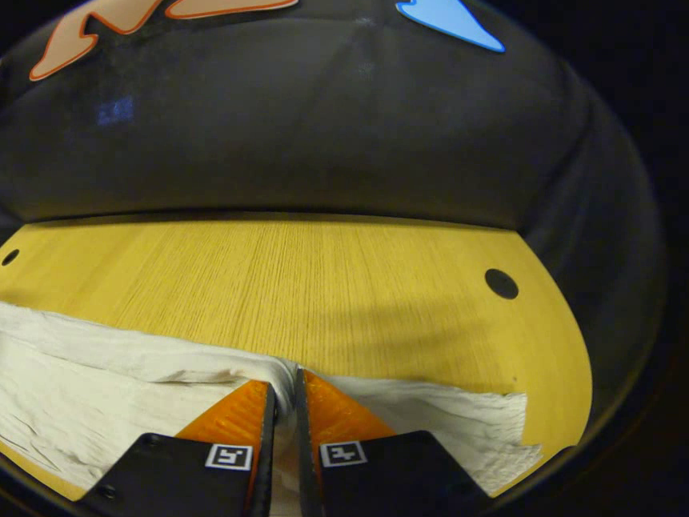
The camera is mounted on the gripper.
In the actual world, the spot at pixel <90, 380> is how far from the table at pixel <266, 292>? No need to be exact. Answer: 8 inches
What is the distance between the camera and the spot at pixel <474, 400>? No need to be exact. Answer: 6 inches
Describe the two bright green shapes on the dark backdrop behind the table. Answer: The shapes on the dark backdrop aren't green; they are orange-tan and light blue.
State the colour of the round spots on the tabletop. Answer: Black
what depth is the table at pixel <266, 292> at
No need to be exact. Answer: 9 inches
Estimate depth: the spot at pixel <90, 380>. No need to be exact. Answer: 4 inches
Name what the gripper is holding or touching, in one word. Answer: Cloth
